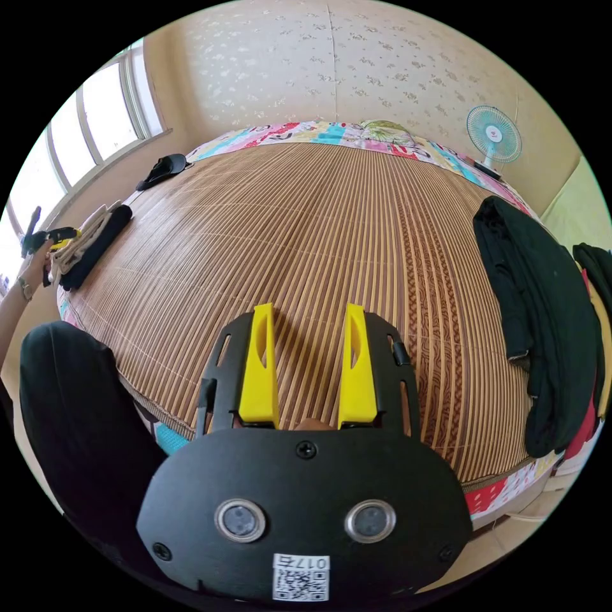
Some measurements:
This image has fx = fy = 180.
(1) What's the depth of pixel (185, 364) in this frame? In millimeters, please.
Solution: Roughly 158 millimeters.
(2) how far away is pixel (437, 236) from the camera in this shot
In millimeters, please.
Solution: Roughly 231 millimeters.
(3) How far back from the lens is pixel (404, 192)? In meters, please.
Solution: Roughly 0.31 meters.
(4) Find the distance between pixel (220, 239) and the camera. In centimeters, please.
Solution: Roughly 25 centimeters.
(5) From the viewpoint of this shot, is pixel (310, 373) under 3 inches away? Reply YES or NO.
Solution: NO.
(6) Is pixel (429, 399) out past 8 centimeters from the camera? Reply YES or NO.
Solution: YES.
